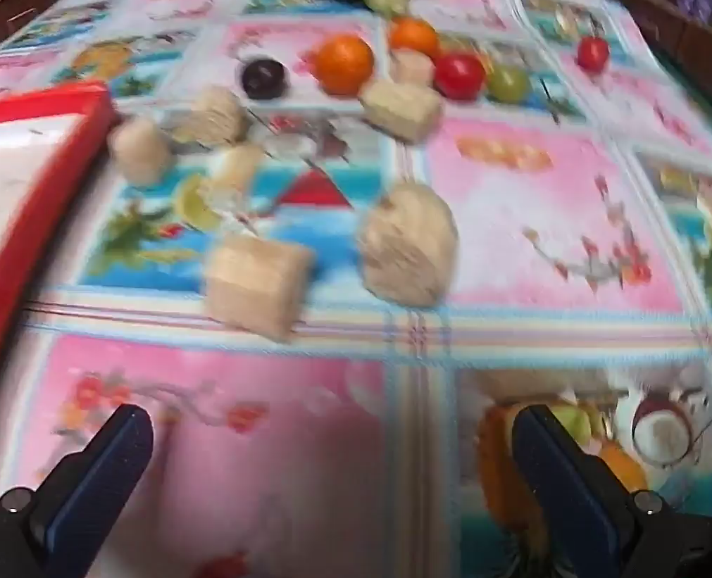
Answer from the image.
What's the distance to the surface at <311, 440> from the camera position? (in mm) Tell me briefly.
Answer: Somewhere near 120 mm.
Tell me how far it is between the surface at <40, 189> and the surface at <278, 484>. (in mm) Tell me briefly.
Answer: Roughly 143 mm.
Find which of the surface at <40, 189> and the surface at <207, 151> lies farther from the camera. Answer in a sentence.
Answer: The farther one is the surface at <207, 151>.
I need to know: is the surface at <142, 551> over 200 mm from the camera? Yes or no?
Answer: No
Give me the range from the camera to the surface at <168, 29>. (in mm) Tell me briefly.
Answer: Maybe 301 mm.
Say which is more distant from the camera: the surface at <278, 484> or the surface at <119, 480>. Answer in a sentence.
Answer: The surface at <278, 484> is deeper.
